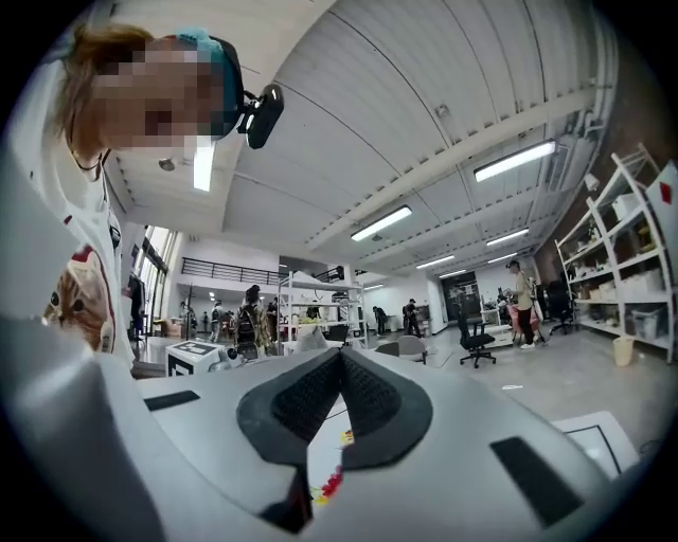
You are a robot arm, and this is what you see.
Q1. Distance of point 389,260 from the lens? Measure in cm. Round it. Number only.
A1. 479

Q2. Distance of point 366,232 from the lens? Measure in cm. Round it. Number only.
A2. 282

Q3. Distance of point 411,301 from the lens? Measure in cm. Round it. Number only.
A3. 458

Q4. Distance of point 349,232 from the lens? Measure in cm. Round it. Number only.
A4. 352

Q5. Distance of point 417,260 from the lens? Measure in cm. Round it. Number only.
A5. 479

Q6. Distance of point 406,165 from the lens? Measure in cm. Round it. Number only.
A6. 187

